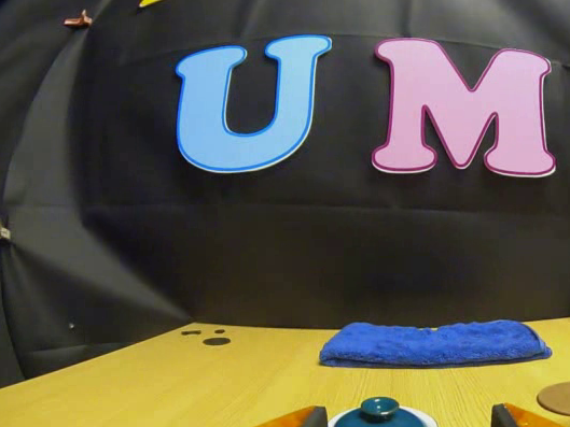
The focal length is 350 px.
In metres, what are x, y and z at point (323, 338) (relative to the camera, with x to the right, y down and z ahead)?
(0.067, 0.286, 0.671)

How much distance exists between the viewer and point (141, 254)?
77.8 cm

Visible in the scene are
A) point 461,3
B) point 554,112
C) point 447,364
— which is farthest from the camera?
point 461,3

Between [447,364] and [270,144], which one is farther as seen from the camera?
[270,144]

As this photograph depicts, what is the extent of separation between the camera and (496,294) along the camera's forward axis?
598mm

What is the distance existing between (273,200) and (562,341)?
2.077ft

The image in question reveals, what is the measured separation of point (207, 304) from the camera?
30.36 inches

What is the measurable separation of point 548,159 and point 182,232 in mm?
797

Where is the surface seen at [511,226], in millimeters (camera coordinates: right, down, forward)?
(442, 21, 587)

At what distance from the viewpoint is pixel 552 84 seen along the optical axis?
0.547 meters

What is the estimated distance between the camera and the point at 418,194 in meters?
0.639

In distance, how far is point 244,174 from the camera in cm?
71.4

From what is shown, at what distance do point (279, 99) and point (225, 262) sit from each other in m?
0.394

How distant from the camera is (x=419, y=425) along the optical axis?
0.186m

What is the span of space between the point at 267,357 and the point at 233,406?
0.694 feet

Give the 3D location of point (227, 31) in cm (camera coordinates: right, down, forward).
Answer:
(-18.2, -47.7, 71.7)

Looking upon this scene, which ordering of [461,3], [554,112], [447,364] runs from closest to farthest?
[447,364] < [554,112] < [461,3]

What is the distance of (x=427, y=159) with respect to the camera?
0.627 meters

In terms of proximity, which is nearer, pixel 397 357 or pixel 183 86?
pixel 397 357

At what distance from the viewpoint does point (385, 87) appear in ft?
2.119

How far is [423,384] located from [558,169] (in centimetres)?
56.3

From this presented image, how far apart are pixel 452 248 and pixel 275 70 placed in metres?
0.560
